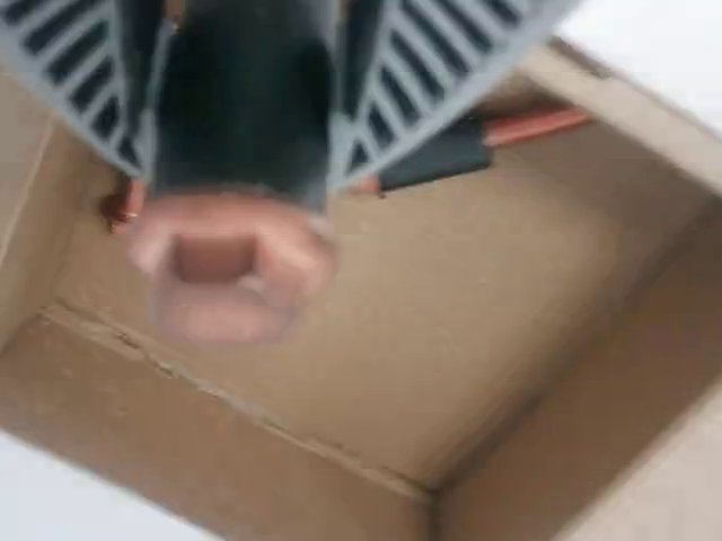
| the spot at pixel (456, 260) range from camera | 208 mm |
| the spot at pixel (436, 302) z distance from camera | 216 mm |
